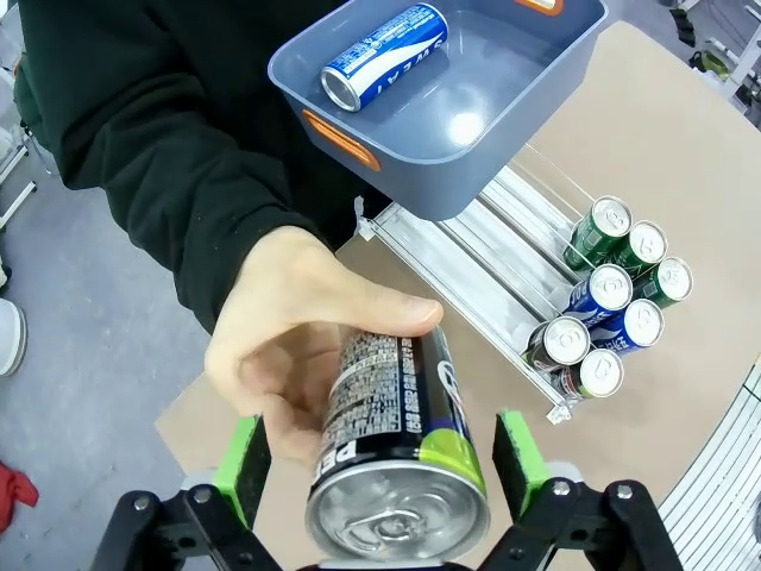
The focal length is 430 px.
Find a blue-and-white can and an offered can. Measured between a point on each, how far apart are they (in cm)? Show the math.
Blue-and-white can: at (601, 296), depth ≈ 41.3 cm
Offered can: at (397, 493), depth ≈ 10.3 cm
Difference in the image plane ≈ 23.2 cm
Depth difference = 41.3 − 10.3 = 31.0 cm
Distance = √(difference in the image plane² + depth difference²) = √(23.2² + 31.0²) = 38.7 cm
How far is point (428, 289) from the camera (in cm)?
58.2
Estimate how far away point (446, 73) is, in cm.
39.6
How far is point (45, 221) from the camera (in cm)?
179.9
